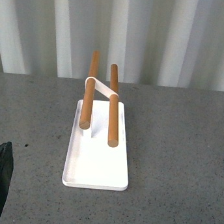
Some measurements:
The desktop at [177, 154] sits 504 mm from the camera.
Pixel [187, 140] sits 541 mm from the camera.
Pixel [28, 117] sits 558 mm from the camera.
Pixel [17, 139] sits 498 mm from the camera.
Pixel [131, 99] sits 656 mm from the camera.
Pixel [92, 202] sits 400 mm from the camera.
